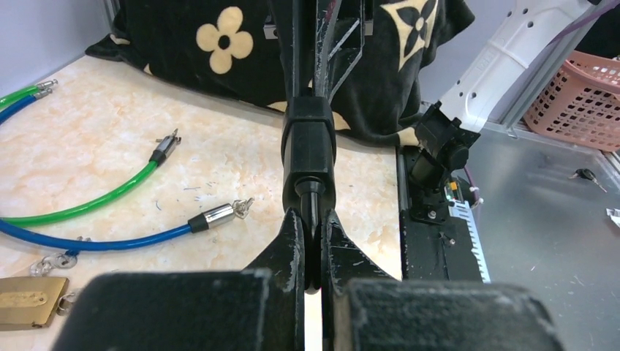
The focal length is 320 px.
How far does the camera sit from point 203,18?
0.551 metres

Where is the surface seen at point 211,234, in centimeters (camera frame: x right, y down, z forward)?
(-14.3, 8.1, 43.6)

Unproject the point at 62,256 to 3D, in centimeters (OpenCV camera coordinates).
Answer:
(-30.3, 9.7, 37.5)

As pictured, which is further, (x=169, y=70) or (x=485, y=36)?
(x=485, y=36)

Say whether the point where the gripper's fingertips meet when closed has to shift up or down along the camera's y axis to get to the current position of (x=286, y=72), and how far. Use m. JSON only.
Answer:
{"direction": "up", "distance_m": 0.077}

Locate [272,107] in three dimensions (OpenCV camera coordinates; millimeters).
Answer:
(-87, -138, 645)

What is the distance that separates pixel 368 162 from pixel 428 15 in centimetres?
28.5

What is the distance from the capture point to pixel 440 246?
49.0 cm

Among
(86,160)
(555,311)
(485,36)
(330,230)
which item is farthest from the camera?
(485,36)

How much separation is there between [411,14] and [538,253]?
1.492 feet

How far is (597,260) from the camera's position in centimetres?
53.0

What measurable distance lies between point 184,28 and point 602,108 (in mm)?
916

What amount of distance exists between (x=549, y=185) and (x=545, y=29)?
40.3 centimetres

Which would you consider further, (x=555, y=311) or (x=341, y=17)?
(x=555, y=311)

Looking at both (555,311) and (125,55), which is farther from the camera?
(125,55)

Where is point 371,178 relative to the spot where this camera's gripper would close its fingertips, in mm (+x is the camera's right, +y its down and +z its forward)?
(102, -15, 429)

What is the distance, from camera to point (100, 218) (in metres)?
0.420

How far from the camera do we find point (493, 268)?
0.479 meters

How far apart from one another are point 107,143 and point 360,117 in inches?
17.27

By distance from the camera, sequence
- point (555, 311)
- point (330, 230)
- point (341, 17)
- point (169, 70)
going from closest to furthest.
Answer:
point (330, 230) → point (341, 17) → point (555, 311) → point (169, 70)

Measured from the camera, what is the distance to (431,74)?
0.765m

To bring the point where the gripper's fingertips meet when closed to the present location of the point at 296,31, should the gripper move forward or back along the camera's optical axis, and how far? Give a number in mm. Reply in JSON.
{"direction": "forward", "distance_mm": 23}

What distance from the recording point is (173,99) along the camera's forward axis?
63.5cm

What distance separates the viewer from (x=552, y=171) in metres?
0.701

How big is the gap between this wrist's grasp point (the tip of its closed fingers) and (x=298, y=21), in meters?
0.106

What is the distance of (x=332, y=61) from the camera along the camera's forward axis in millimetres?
177

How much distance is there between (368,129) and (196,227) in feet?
1.197
